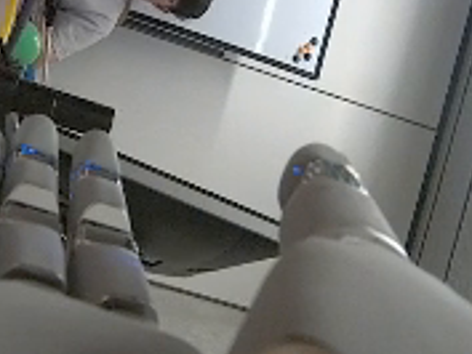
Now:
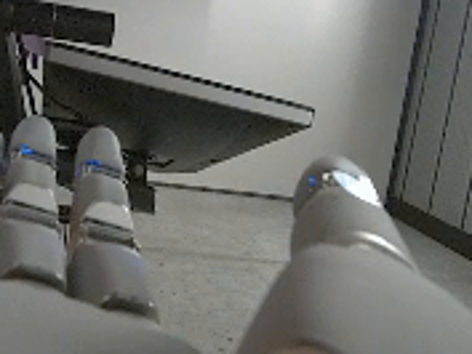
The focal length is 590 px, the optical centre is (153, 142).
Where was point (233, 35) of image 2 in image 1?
[243, 145]
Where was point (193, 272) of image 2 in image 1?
out of view
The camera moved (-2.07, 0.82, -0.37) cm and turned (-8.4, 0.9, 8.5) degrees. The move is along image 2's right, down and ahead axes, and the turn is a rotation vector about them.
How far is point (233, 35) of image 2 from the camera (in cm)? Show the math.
Same point in image 1: (243, 145)
Lens distortion: small, but non-square pixels can throw off triangulation
Estimated depth: about 219.8 cm
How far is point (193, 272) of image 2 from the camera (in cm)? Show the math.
Same point in image 1: out of view, so can't triangulate
Estimated depth: about 151.4 cm
